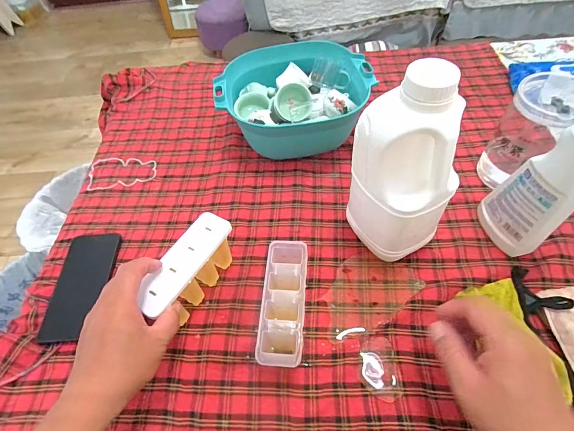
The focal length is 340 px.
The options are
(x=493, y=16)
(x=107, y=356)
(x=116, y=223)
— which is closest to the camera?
(x=107, y=356)

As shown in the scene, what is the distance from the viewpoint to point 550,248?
473 mm

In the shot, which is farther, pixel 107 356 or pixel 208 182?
pixel 208 182

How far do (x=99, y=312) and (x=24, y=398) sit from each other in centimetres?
18.8

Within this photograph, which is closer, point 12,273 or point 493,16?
point 12,273

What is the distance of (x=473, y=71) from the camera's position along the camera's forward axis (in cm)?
73.9

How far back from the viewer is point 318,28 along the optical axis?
1.309m

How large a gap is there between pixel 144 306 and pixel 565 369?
467 millimetres

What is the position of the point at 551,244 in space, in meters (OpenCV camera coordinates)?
(0.366, 0.040, 0.474)

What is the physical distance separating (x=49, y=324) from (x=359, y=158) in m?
0.458

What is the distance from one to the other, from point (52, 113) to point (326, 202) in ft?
5.273

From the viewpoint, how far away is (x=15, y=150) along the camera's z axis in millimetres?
1449

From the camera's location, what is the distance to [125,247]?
52.5cm

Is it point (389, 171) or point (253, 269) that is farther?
point (253, 269)

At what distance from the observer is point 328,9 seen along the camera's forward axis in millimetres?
1271

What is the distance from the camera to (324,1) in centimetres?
125.6

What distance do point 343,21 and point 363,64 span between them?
31.87 inches

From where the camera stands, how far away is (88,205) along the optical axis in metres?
0.587

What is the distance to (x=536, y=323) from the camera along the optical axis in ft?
1.370

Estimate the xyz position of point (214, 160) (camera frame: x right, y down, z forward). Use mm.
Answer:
(-135, -103, 628)

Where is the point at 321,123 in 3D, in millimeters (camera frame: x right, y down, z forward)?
(57, -152, 559)

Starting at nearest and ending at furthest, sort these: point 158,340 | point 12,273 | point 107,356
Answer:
point 107,356 < point 158,340 < point 12,273

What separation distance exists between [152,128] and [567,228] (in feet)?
2.444
